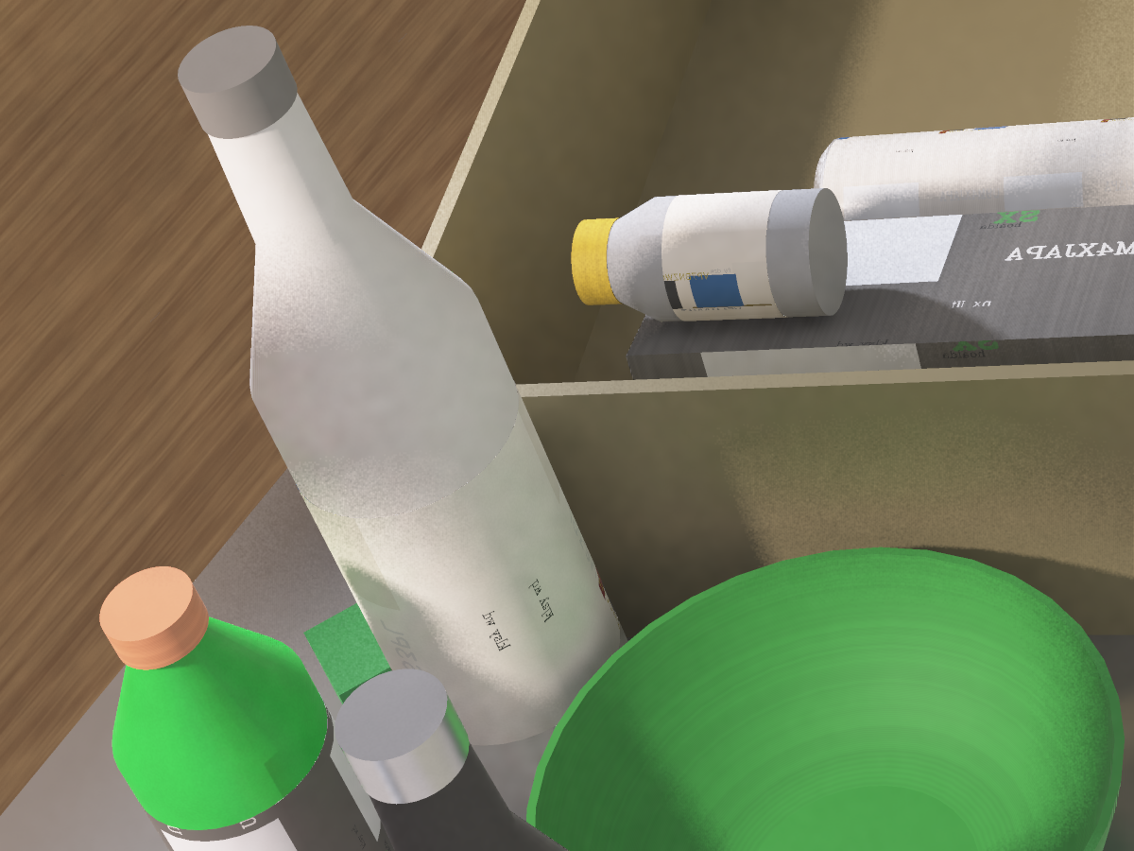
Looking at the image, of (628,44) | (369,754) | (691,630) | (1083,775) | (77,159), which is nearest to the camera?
(369,754)

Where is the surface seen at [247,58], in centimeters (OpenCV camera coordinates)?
(-9.1, -10.4, 90.1)

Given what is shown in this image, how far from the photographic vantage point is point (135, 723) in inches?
37.99

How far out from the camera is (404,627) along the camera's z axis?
1.013 m

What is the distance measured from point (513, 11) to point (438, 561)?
0.691 meters

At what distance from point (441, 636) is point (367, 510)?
60mm

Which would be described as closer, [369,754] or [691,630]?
[369,754]

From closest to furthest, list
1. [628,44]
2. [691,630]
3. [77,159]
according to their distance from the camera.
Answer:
[691,630] < [628,44] < [77,159]

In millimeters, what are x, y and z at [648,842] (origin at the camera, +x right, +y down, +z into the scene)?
(26, 134, 1024)

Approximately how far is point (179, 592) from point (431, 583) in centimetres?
8.6

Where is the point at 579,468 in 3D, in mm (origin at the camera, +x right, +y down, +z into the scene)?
(4, 14, 1061)

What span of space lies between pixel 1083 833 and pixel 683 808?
5.48 inches

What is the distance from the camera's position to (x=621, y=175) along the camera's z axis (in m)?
1.275

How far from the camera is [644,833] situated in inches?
40.34

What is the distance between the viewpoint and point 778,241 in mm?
1061

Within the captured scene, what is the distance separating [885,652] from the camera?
1.040 m

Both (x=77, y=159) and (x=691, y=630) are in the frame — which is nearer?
(x=691, y=630)

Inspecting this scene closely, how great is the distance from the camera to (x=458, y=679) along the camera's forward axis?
102.5cm

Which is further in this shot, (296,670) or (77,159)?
(77,159)

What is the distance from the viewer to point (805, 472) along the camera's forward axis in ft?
3.389

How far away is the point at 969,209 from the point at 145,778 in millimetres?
384

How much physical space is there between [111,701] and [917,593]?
1.059ft

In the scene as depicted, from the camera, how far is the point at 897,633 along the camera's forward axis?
1037mm
